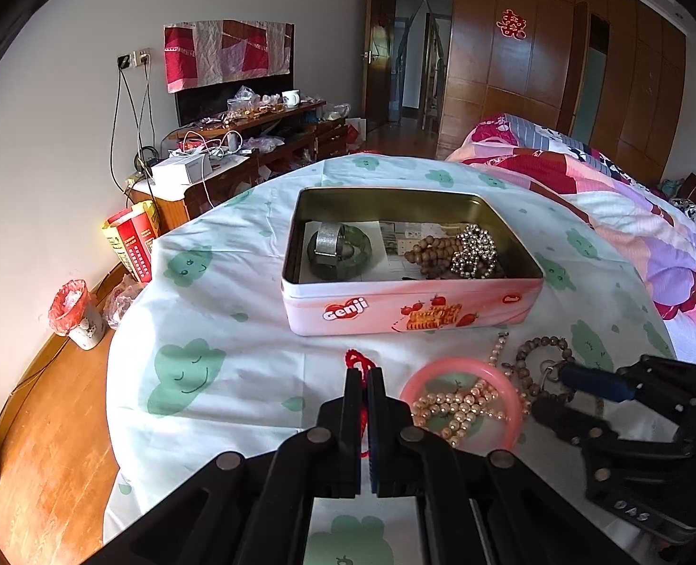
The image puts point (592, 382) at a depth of five inches.
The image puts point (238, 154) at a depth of forty-four inches.
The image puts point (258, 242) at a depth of eleven inches.
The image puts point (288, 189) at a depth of fourteen inches.
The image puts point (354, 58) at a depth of ninety inches.
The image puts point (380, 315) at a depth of eight inches.
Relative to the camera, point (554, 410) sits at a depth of five inches.
